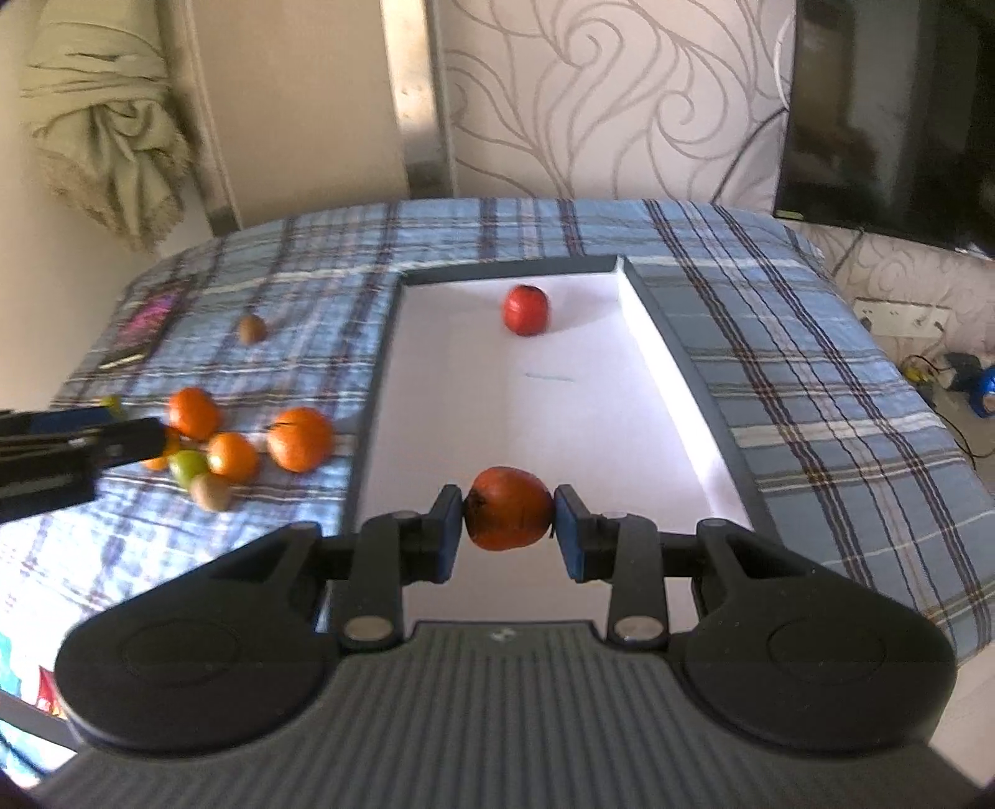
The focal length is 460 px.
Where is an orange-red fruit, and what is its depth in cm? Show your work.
Position in the image: (509, 509)
Endpoints: (502, 467), (515, 548)
Span in pixels = sqrt((515 - 502)**2 + (548 - 467)**2) = 82 px
Real span ~ 2.5 cm
Depth = focal length * real span / span in pixels = 460 * 2.5 / 82 = 14.0 cm
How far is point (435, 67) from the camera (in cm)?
46.9
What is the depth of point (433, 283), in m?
0.341
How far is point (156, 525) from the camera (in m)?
0.212
